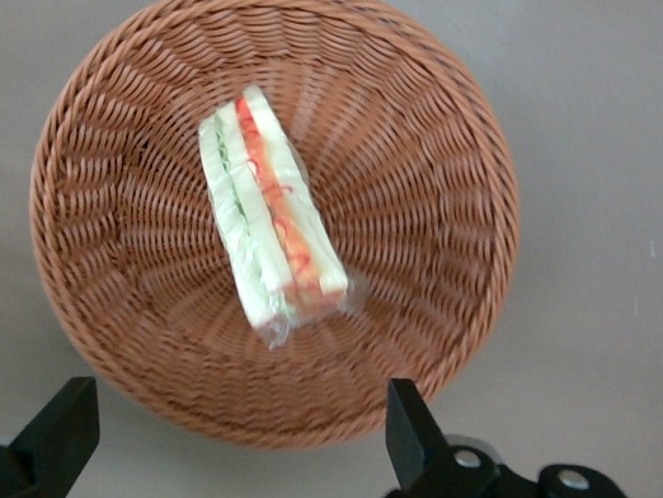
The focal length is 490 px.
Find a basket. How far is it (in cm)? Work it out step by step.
Position in the image: (116, 145)
Endpoints: (31, 212), (518, 212)
Size in the image = 518 - 31 = 487 px
Physical size ≈ 28.7 cm
Depth = focal length · physical size / size in the image = 490 · 28.7 / 487 = 28.9 cm
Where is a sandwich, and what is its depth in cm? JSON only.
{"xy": [269, 215], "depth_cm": 23.6}
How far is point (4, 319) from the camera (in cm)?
38.6
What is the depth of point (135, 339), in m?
0.344
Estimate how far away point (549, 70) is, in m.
0.307
